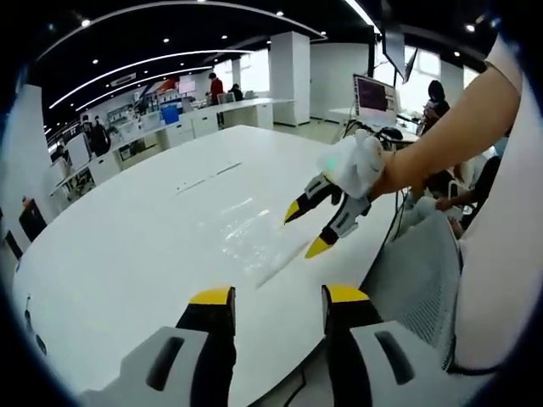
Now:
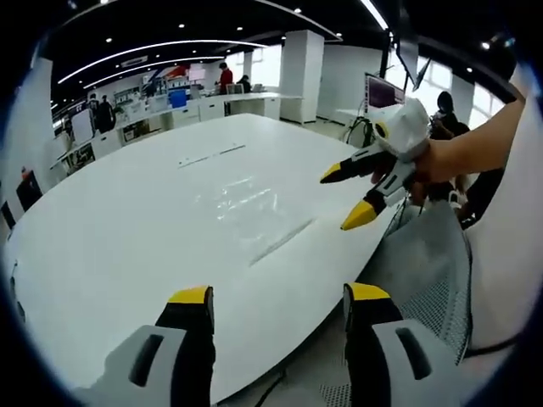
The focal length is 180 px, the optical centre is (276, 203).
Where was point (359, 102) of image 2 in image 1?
[351, 100]
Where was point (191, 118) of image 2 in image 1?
[185, 132]
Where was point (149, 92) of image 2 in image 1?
[141, 109]
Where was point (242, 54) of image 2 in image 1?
[229, 62]
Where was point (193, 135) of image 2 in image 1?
[189, 155]
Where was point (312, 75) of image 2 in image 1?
[301, 77]
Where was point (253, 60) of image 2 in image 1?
[241, 67]
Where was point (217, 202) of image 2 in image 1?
[218, 228]
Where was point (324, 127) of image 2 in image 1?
[319, 128]
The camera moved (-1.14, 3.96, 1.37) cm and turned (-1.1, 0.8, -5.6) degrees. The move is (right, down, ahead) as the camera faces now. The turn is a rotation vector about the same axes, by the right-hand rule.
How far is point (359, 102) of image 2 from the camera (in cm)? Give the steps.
Match in image 1: (351, 100)
Lens distortion: too large to triangulate
Estimated depth ≈ 372.1 cm
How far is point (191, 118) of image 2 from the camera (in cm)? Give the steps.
Match in image 1: (185, 132)
Lens distortion: too large to triangulate
Estimated depth ≈ 208.7 cm
